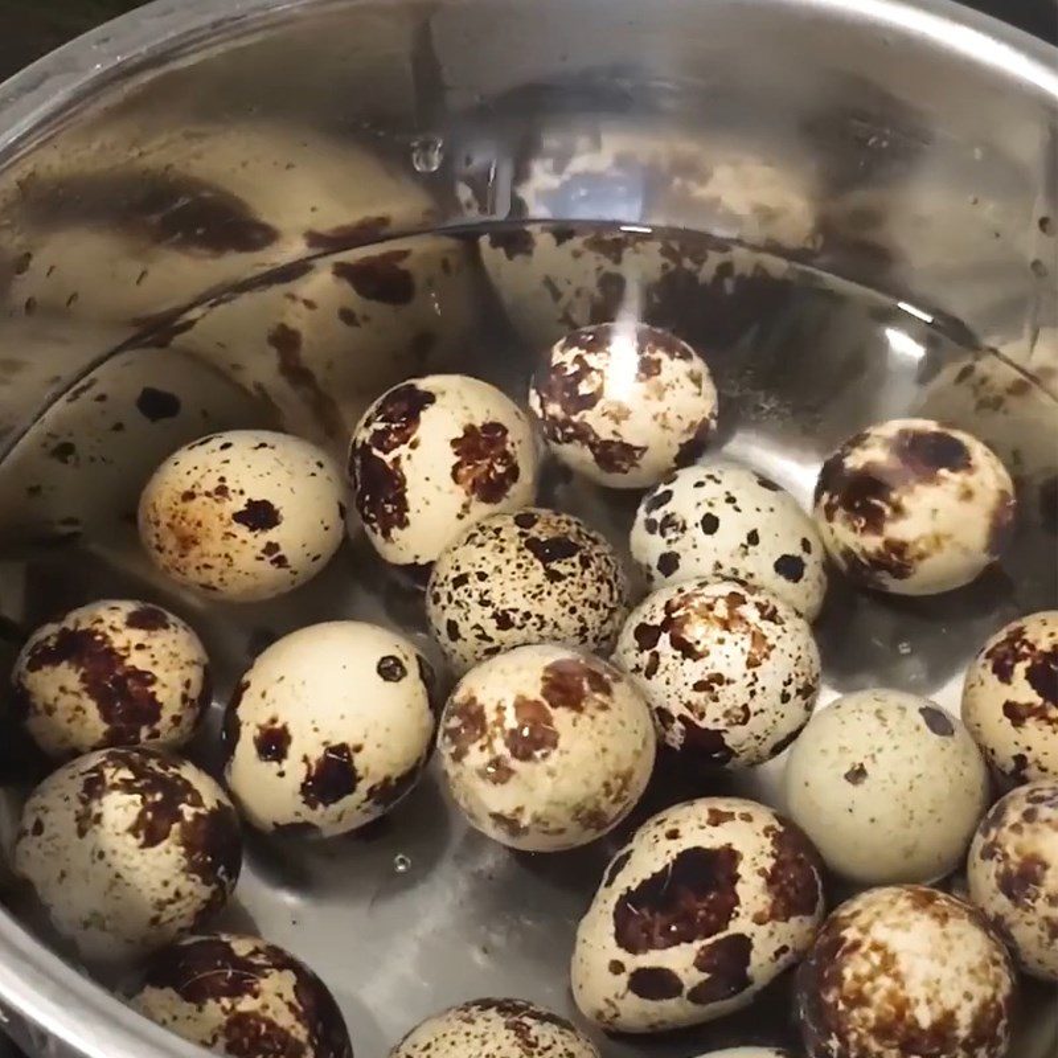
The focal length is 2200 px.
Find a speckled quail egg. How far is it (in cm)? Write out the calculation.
Position in the image: (696, 917)
Edges: (582, 1009), (799, 832)
Span in pixels = sqrt((799 - 582)**2 + (1009 - 832)**2) = 280 px
Actual span ~ 3.1 cm
Depth = focal length * actual span / span in pixels = 2200 * 3.1 / 280 = 24.4 cm
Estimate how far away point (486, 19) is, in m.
0.285
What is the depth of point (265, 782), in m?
0.258
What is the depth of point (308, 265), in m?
0.308
